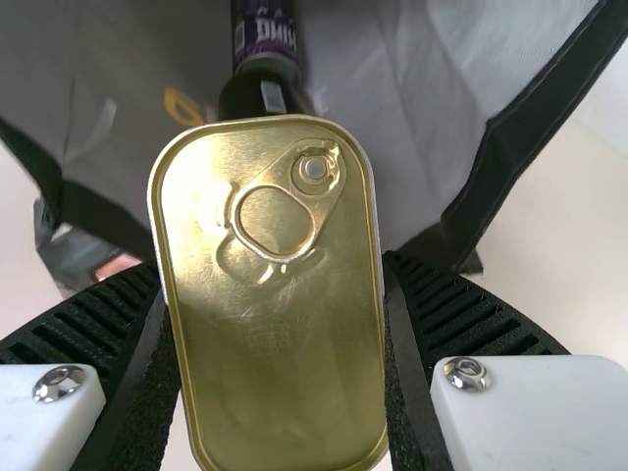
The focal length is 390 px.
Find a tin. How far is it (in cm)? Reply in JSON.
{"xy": [286, 343], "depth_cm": 9.6}
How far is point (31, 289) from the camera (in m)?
0.268
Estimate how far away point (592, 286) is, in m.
0.295
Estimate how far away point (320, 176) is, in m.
0.096
